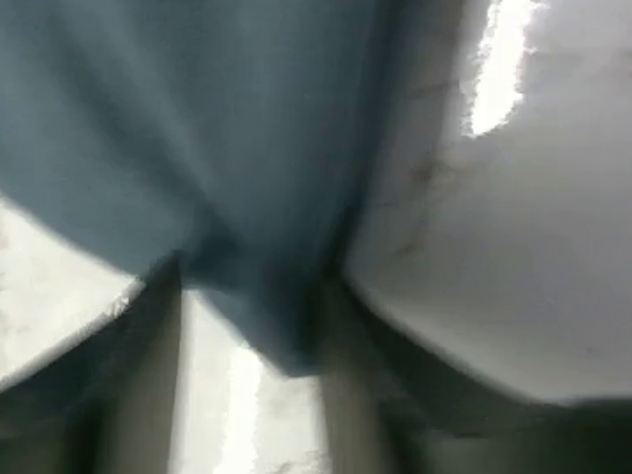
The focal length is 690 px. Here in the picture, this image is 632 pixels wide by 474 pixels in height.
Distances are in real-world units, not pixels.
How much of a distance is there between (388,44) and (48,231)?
0.143m

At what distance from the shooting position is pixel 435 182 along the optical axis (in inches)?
5.17

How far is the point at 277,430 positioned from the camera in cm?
18.3

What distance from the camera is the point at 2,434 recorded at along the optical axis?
4.1cm

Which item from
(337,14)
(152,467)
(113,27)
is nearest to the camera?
(152,467)

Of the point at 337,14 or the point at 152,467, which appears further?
the point at 337,14

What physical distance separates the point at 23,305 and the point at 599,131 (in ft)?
0.690

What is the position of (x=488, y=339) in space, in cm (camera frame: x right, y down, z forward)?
(3.3, 1.9, 13.6)

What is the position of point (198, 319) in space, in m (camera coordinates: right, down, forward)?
(-0.032, 0.022, 0.189)

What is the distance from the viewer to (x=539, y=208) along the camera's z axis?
0.121 metres

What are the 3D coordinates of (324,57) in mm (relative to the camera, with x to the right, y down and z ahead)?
(2, -35, 132)

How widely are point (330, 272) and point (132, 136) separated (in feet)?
0.234

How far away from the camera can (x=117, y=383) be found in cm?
8.3

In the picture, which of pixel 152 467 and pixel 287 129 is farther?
pixel 287 129

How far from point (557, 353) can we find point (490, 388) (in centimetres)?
4.9

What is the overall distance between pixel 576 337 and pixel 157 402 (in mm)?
75

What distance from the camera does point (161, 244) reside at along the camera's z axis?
18.2 centimetres

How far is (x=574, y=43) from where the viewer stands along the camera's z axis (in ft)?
0.357

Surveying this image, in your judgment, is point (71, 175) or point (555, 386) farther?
point (71, 175)

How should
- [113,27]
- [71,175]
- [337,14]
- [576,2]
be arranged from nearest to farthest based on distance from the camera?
[576,2] → [337,14] → [113,27] → [71,175]

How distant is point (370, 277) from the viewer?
0.486 feet

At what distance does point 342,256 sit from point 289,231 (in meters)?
0.013

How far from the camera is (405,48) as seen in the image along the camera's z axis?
0.126 m
